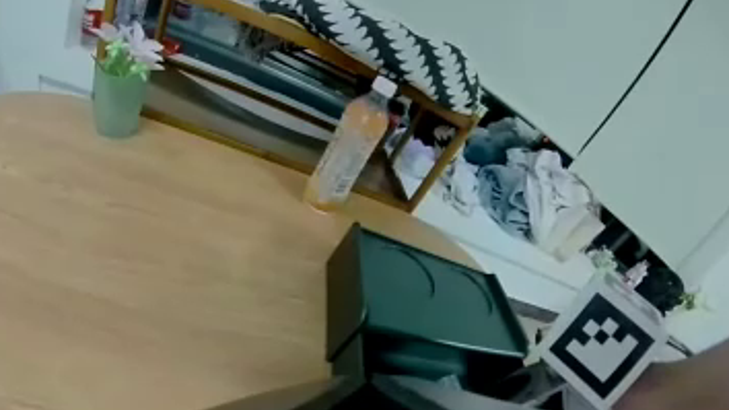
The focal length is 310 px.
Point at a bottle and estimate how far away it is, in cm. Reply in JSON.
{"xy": [365, 118], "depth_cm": 41.1}
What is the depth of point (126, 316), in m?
0.226
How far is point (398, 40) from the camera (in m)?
0.421
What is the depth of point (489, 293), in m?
0.438
